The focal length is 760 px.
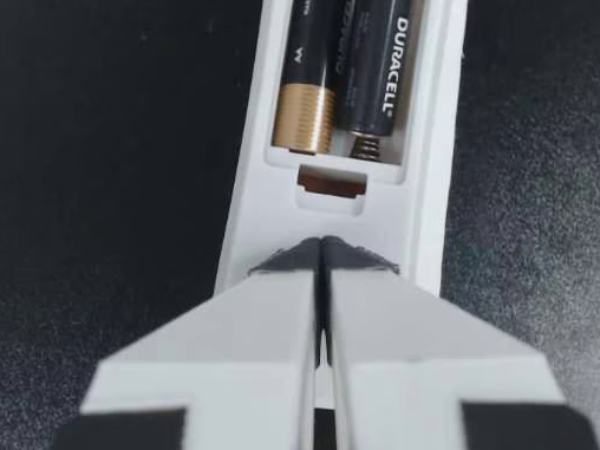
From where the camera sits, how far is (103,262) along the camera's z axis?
0.753 ft

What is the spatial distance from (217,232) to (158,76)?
50 mm

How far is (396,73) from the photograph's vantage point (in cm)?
18.5

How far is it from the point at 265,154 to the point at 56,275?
8.2 cm

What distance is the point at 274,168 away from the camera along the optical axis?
0.630 feet

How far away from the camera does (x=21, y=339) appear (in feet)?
0.757

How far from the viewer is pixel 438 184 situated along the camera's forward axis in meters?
0.221

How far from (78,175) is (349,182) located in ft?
0.282

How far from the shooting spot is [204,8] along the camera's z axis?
0.744ft

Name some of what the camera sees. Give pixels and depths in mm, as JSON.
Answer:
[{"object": "spring", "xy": [366, 148], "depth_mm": 194}]

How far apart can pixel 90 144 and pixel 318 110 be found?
7.8 cm

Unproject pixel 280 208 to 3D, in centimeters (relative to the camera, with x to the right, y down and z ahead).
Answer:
(-0.5, -0.4, 19.2)

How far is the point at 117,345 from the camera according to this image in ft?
0.756

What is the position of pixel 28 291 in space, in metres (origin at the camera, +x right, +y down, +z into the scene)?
(-0.082, 0.020, 0.230)

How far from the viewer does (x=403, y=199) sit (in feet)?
0.627
